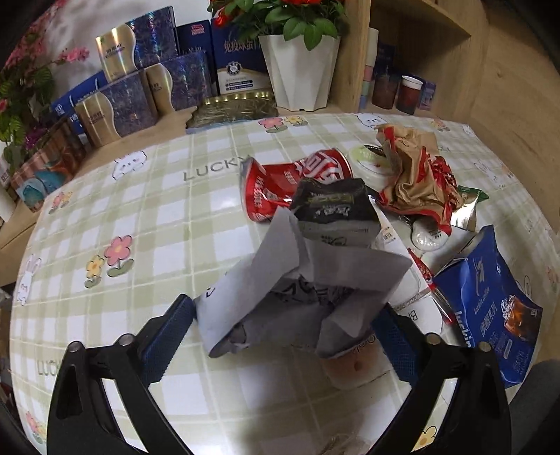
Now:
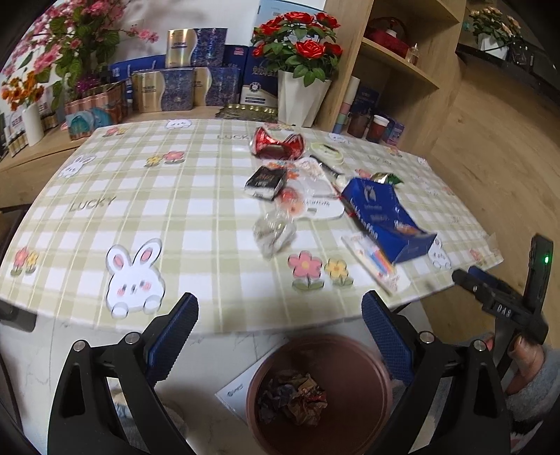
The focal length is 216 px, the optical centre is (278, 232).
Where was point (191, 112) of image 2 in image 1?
[156, 128]
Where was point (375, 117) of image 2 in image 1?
[404, 79]
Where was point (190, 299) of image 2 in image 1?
on the gripper
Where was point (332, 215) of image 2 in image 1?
hidden
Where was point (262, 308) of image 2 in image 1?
out of view
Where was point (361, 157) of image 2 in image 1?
hidden
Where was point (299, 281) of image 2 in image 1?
out of view
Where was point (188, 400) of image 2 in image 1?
out of view
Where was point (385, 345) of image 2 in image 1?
on the gripper
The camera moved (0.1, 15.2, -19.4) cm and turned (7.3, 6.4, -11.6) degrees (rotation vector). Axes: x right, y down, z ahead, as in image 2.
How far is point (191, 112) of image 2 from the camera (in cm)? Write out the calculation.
In image 1: (156, 128)
Lens distortion: too large to triangulate
Depth by eye ≈ 63.7 cm
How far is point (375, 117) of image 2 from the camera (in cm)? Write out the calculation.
In image 1: (404, 79)
Lens distortion: too large to triangulate
Depth by eye ≈ 69.8 cm
